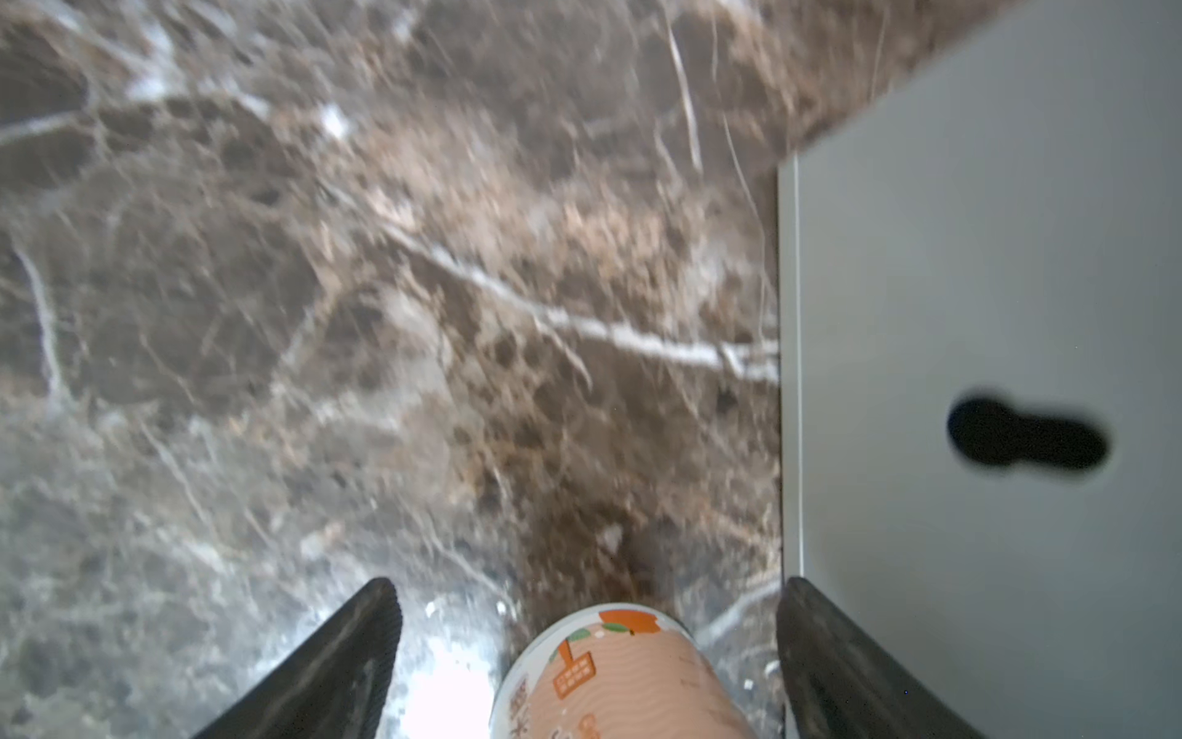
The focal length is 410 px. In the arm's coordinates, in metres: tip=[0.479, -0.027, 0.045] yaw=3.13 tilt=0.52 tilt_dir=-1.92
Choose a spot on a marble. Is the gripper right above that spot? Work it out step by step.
Marble: pixel (388, 242)
Where the gripper would land: (561, 550)
Error right in the picture ≈ -0.049 m
Error up in the picture ≈ 0.086 m
Picture right, in the arm's axes = (cos(yaw), sin(yaw)) = (cos(3.13), sin(3.13)) = (-1.000, 0.012)
Picture up, in the arm's axes = (-sin(yaw), cos(yaw)) = (-0.012, -1.000)
Move = error right · picture right + error up · picture up = -0.049 · (-1.000, 0.012) + 0.086 · (-0.012, -1.000) = (0.048, -0.087) m
Target = tip + move = (0.479, -0.027) + (0.048, -0.087) = (0.527, -0.114) m
Length of the move = √(0.048² + (-0.087)²) = 0.099 m
Lined up (within 0.02 m)? 0.099 ≥ 0.02, so no
